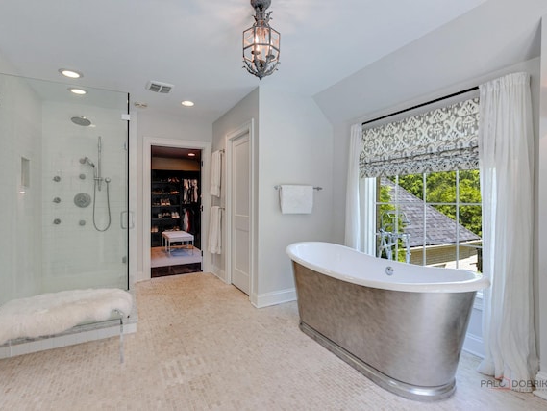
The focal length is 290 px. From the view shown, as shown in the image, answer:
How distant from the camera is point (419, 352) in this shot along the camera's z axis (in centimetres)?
170

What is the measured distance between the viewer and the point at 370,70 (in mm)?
2699

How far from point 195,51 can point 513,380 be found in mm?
3289

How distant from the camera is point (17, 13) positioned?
187cm

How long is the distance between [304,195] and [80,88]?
252cm

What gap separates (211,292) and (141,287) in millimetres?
987

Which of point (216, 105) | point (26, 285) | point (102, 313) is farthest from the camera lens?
point (216, 105)

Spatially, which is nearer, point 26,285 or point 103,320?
point 103,320

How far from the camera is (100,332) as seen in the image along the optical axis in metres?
2.40

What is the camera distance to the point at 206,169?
4477 millimetres

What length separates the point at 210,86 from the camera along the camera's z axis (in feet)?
10.2

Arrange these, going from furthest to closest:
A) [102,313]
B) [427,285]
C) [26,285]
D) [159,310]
[159,310]
[26,285]
[102,313]
[427,285]

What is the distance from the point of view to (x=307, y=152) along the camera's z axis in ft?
11.4

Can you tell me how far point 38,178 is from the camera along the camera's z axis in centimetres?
268

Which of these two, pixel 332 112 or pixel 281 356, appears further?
pixel 332 112

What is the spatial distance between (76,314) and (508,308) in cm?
292

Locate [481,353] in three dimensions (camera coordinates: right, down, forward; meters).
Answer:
(1.57, 1.13, 2.22)

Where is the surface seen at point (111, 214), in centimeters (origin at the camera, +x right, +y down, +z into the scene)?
(-173, 9, 298)

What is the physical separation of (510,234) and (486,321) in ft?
2.08

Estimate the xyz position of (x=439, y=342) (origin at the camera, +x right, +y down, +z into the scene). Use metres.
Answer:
(0.96, 0.79, 1.68)

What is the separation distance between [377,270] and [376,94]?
5.66ft

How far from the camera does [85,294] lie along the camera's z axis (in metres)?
2.26

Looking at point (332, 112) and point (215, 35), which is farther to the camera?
point (332, 112)
